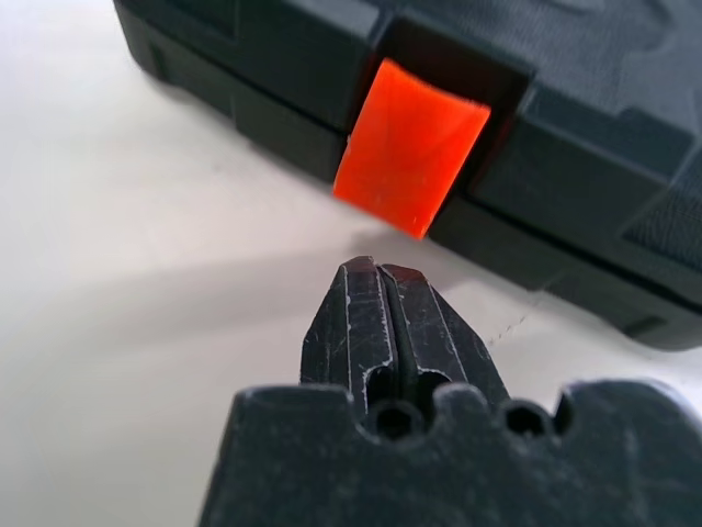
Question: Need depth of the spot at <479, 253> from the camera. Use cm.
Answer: The depth is 13.2 cm.

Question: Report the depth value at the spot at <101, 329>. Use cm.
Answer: It's roughly 10.9 cm from the lens.

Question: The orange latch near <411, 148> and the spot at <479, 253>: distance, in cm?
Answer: About 4.7 cm, straight-line.

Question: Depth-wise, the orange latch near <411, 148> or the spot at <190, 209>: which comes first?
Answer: The orange latch near <411, 148> sits closer.

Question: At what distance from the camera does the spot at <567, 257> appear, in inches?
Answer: That's 4.8 in.

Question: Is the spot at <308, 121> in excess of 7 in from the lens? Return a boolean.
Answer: false

